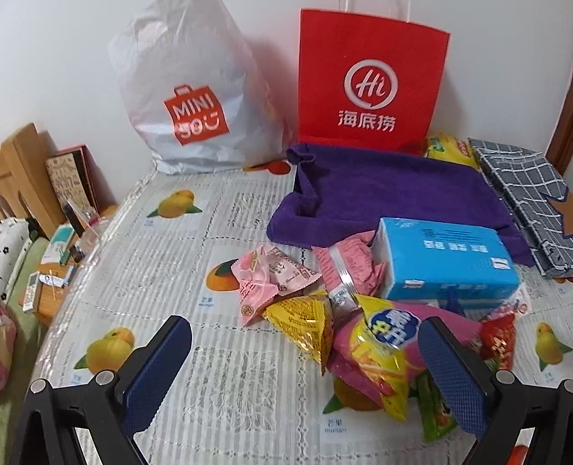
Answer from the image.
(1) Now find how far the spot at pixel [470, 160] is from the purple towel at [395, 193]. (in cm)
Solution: 22.1
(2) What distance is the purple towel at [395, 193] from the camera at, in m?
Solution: 0.410
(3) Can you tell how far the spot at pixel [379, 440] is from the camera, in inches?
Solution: 6.4
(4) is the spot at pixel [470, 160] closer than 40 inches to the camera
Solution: Yes.
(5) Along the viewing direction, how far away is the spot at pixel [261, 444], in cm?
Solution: 16.8
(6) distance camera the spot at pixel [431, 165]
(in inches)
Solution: 17.4
